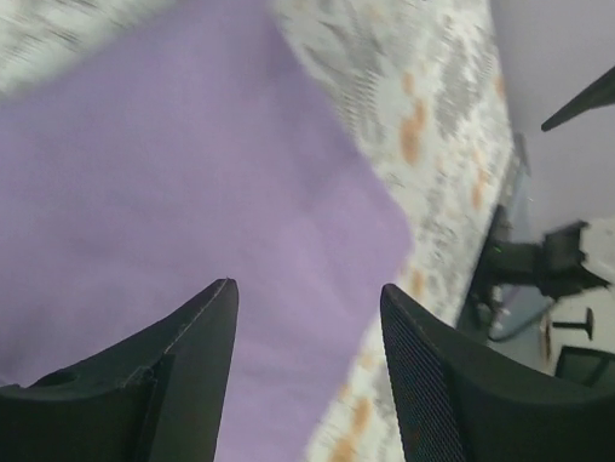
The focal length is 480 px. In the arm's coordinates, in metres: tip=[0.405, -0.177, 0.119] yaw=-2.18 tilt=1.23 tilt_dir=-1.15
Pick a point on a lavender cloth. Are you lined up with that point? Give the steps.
Lavender cloth: at (185, 161)
Going straight down, the gripper lands at: (117, 282)
Offset right in the image ≈ 0.035 m
Offset up in the image ≈ 0.060 m
Image right, in the arm's axes = (cos(yaw), sin(yaw)) = (cos(-2.18), sin(-2.18)) = (-0.572, -0.820)
Image up, in the arm's axes = (-sin(yaw), cos(yaw)) = (0.820, -0.572)
Move = offset right * image right + offset up * image up = 0.035 * (-0.572, -0.820) + 0.060 * (0.820, -0.572) = (0.029, -0.063) m
Goal = tip + move = (0.405, -0.177) + (0.029, -0.063) = (0.434, -0.240) m
Length of the move = sqrt(0.029^2 + (-0.063)^2) = 0.069 m
Lined up (within 0.02 m)? 0.069 >= 0.02, so no
